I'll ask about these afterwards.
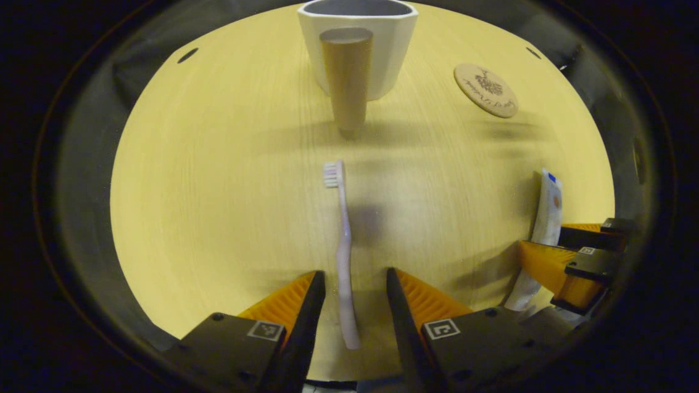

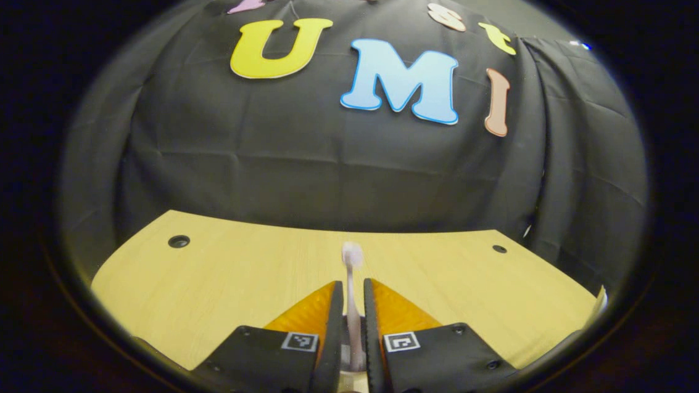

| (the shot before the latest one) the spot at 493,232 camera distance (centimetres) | 14.2 |
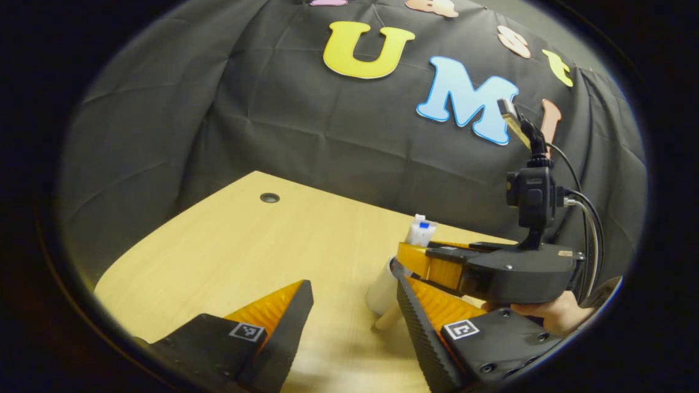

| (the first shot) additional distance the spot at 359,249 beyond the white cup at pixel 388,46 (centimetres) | 5.4 |
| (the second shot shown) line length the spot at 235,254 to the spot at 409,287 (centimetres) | 35.5 |
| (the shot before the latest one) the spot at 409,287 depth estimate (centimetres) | 32.2 |
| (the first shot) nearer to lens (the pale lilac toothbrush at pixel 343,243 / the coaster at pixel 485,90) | pale lilac toothbrush |
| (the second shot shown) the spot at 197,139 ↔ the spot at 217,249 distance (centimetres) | 45.3 |
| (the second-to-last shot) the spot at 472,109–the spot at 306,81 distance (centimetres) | 58.5 |
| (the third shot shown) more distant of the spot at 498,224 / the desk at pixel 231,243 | spot at 498,224 |
